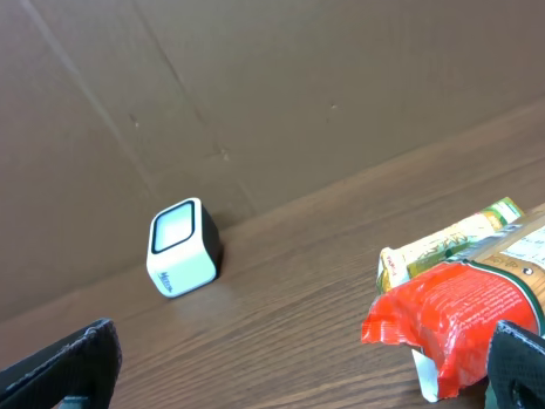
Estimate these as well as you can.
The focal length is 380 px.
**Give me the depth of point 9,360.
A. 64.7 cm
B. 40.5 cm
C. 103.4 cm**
A

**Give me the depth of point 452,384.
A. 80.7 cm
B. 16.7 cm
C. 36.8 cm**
B

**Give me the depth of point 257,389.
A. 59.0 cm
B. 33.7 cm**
B

